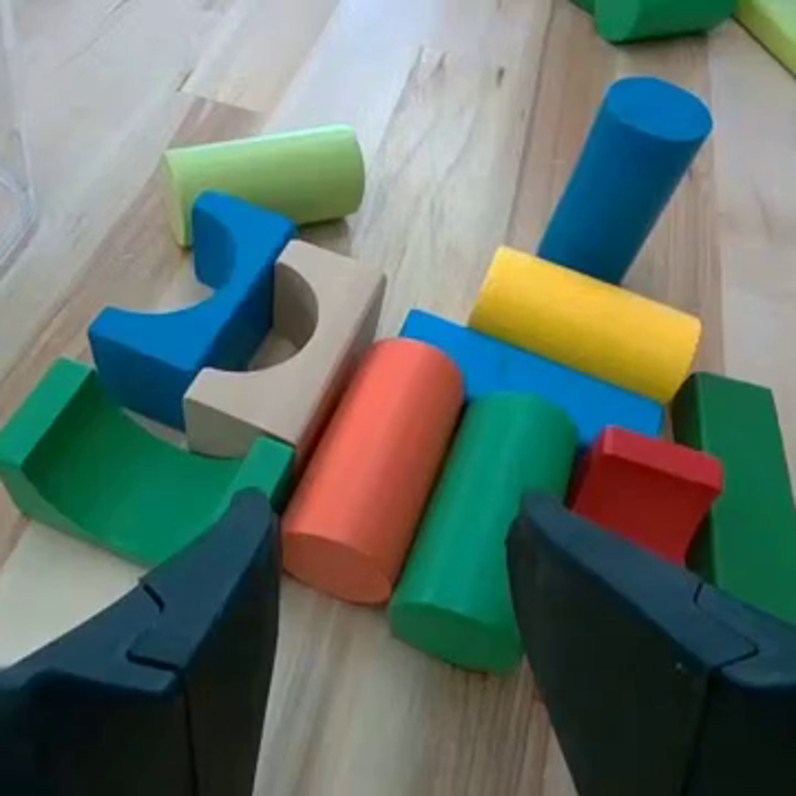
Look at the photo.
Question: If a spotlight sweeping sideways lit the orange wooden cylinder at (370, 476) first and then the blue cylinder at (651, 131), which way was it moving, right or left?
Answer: right

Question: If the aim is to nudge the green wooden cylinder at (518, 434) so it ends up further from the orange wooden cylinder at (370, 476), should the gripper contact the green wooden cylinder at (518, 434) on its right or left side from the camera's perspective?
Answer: left

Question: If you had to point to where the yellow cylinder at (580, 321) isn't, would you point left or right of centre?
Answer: left

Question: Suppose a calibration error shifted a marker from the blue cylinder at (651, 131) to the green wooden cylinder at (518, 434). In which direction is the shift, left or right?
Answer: left

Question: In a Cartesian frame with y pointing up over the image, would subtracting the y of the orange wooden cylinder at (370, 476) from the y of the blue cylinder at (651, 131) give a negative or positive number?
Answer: positive

